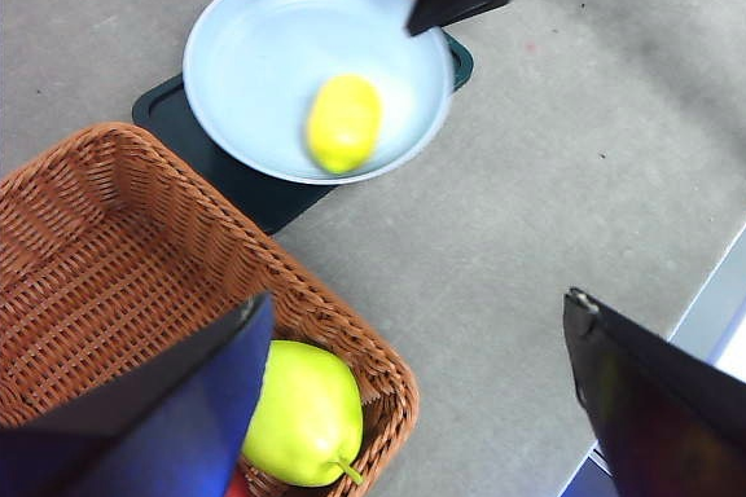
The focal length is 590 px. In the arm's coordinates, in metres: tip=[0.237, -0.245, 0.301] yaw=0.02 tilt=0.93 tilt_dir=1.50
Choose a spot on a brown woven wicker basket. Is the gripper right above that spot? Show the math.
Brown woven wicker basket: at (114, 268)
Going straight down, the gripper lands at: (377, 461)
Error right in the image ≈ -0.184 m
Error up in the image ≈ 0.127 m
Image right, in the arm's axes = (cos(yaw), sin(yaw)) = (cos(0.02), sin(0.02)) = (1.000, 0.020)
Image up, in the arm's axes = (-sin(yaw), cos(yaw)) = (-0.020, 1.000)
Move = error right × image right + error up × image up = -0.184 × (1.000, 0.020) + 0.127 × (-0.020, 1.000) = (-0.187, 0.123) m
Goal = tip + move = (0.237, -0.245) + (-0.187, 0.123) = (0.050, -0.122) m
Distance to move = √((-0.187)² + 0.123²) = 0.224 m
Lined up (within 0.02 m)? 0.224 ≥ 0.02, so no
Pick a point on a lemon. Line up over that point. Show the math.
Lemon: at (343, 122)
Going straight down, the gripper lands at: (377, 461)
Error right in the image ≈ -0.033 m
Error up in the image ≈ 0.234 m
Image right, in the arm's axes = (cos(yaw), sin(yaw)) = (cos(0.02), sin(0.02)) = (1.000, 0.020)
Image up, in the arm's axes = (-sin(yaw), cos(yaw)) = (-0.020, 1.000)
Move = error right × image right + error up × image up = -0.033 × (1.000, 0.020) + 0.234 × (-0.020, 1.000) = (-0.038, 0.233) m
Goal = tip + move = (0.237, -0.245) + (-0.038, 0.233) = (0.199, -0.012) m
Distance to move = √((-0.038)² + 0.233²) = 0.236 m
Already lined up (within 0.02 m)? 0.236 ≥ 0.02, so no
